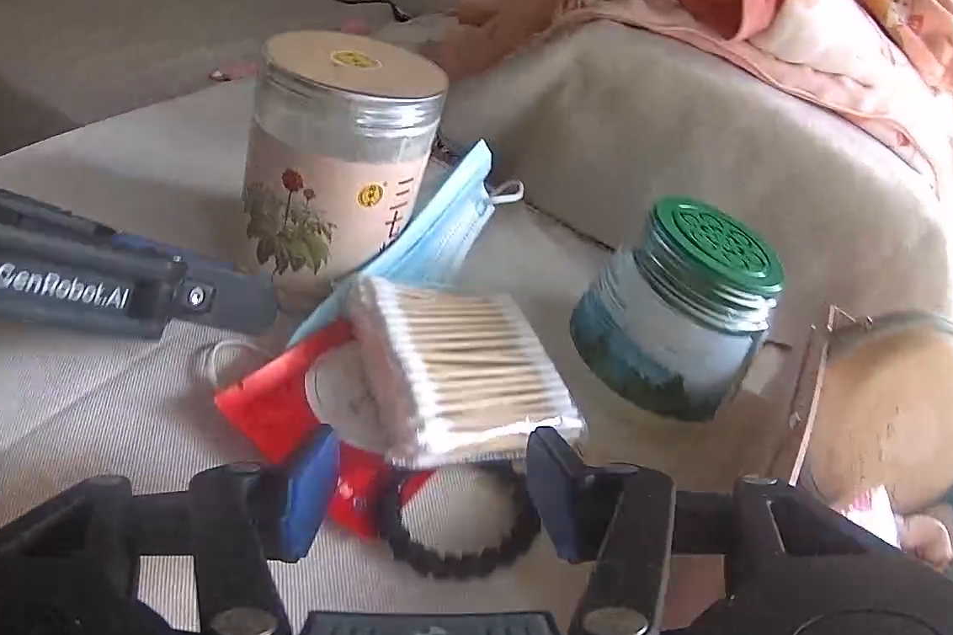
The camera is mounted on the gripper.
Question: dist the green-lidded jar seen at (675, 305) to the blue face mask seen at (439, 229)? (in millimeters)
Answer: Around 108 mm, point to point.

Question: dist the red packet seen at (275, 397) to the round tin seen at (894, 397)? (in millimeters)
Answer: Around 245 mm, point to point.

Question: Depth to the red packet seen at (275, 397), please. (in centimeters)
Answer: Roughly 20.7 cm from the viewpoint.

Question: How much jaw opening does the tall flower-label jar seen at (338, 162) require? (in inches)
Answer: Close to 2.7 in.

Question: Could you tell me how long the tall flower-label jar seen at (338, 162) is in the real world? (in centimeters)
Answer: That's around 11.5 cm.

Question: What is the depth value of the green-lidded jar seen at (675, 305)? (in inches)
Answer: I'd estimate 9.1 in.

